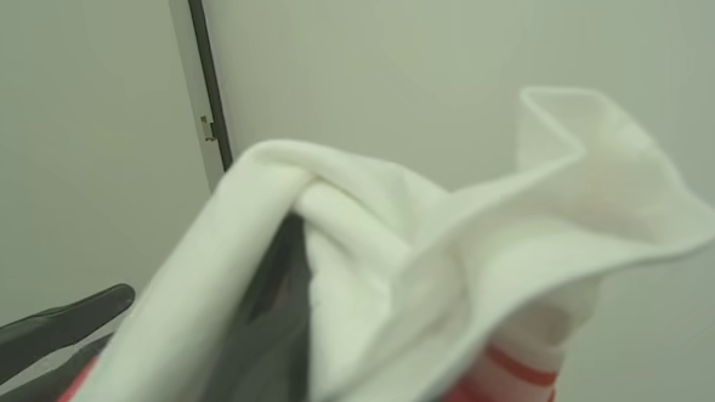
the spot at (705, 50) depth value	42.1 cm
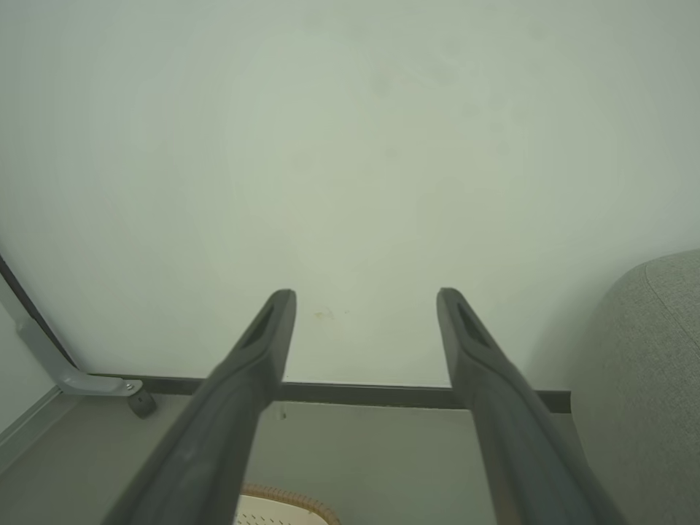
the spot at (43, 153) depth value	60.7 cm
